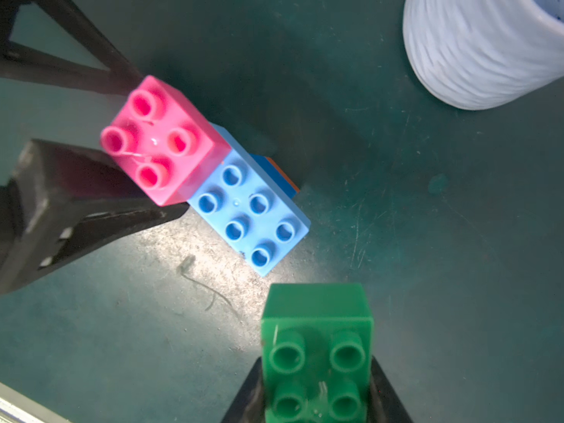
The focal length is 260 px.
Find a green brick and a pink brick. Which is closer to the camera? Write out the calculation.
Green brick: pixel (317, 318), depth ≈ 6.8 cm
Pink brick: pixel (158, 139), depth ≈ 9.6 cm
Depths: 6.8 < 9.6
Closer: green brick
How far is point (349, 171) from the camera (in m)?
0.194
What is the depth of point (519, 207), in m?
0.194
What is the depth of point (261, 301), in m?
0.213
